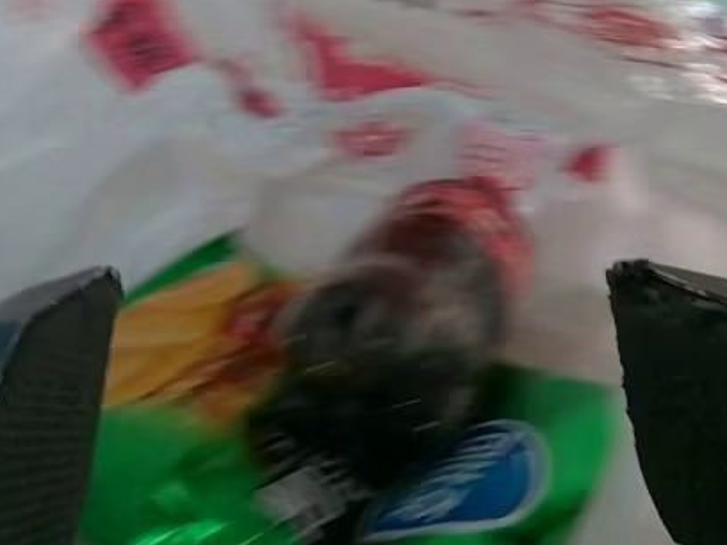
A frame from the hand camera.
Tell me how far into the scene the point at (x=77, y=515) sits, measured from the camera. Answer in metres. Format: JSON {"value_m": 0.082}
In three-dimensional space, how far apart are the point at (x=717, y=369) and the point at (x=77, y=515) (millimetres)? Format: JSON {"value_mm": 74}
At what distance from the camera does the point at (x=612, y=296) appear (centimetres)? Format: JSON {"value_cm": 10.9}
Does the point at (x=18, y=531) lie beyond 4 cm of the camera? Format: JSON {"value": true}
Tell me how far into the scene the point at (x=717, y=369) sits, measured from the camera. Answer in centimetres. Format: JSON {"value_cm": 7.8}
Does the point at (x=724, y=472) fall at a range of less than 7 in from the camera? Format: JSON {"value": true}
